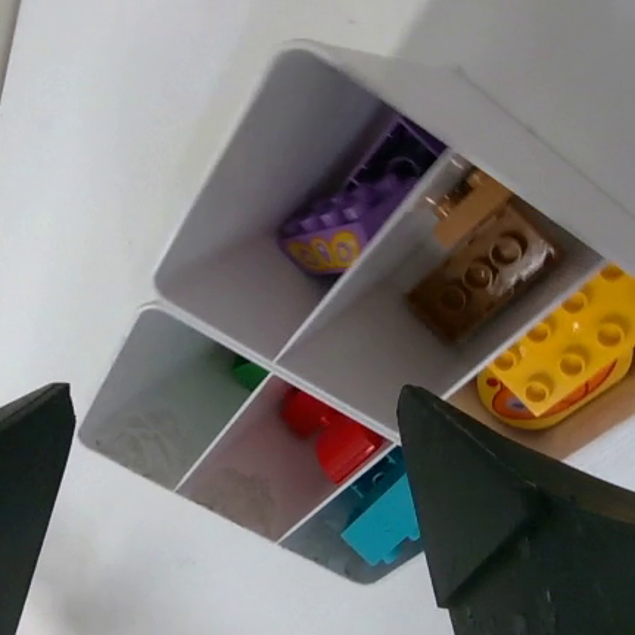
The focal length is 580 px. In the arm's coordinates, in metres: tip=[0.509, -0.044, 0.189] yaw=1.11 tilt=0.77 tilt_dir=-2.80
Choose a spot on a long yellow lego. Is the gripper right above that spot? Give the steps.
Long yellow lego: pixel (598, 326)
Spot straight below the gripper: (430, 274)
Gap right in the image ≈ 0.071 m
Gap up in the image ≈ 0.002 m
Image right, in the arm's axes = (cos(yaw), sin(yaw)) = (cos(1.11), sin(1.11)) = (0.445, 0.896)
Image up, in the arm's axes = (-sin(yaw), cos(yaw)) = (-0.896, 0.445)
Move = gap right * image right + gap up * image up = 0.071 * (0.445, 0.896) + 0.002 * (-0.896, 0.445) = (0.030, 0.065) m
New position = tip + move = (0.509, -0.044) + (0.030, 0.065) = (0.539, 0.021) m
Distance to move = sqrt(0.030^2 + 0.065^2) = 0.072 m
Lined up (within 0.02 m)? 0.072 >= 0.02, so no
